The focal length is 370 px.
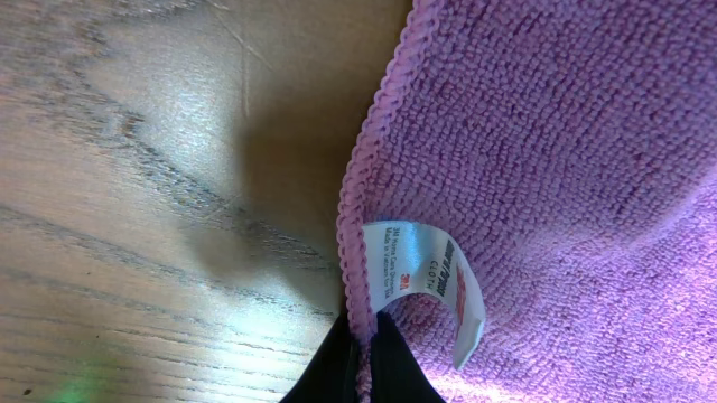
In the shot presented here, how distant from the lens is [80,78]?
63 millimetres

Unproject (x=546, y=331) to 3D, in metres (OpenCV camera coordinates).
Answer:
(0.048, 0.034, 0.094)

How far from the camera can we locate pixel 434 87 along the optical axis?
6.4cm

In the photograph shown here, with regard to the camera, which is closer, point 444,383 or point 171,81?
point 171,81

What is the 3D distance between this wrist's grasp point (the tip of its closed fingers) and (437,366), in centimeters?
2.4

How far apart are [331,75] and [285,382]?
0.279 ft

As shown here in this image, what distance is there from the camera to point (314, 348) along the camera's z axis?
0.098 m

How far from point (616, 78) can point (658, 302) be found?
65mm

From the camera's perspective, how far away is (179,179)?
0.073m

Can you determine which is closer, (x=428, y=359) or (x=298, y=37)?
(x=298, y=37)

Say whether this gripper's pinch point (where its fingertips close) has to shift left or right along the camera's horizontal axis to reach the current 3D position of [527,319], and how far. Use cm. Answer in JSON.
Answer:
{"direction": "right", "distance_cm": 4.3}

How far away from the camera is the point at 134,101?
6.5cm

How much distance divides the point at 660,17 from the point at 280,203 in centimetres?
7.8

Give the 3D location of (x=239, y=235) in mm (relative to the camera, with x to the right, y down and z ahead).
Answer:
(-27, 7, 80)

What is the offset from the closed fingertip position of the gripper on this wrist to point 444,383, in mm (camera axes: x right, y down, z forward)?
(24, 16, 5)

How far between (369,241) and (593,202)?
48mm

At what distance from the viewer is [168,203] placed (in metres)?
0.075

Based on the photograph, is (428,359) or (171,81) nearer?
(171,81)

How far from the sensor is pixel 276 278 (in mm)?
86

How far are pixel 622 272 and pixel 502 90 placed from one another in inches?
2.29

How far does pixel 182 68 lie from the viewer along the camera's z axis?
6.3 cm

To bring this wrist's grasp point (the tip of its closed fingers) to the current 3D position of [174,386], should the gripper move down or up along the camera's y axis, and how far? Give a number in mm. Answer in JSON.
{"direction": "down", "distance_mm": 18}

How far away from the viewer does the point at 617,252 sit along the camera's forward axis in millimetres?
84

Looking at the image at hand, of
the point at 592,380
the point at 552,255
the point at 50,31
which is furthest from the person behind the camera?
the point at 592,380

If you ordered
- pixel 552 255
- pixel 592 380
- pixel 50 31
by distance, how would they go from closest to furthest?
pixel 50 31 < pixel 552 255 < pixel 592 380

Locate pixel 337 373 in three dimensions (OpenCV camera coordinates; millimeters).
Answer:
(-4, 30, 63)

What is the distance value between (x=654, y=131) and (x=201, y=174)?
9.0cm
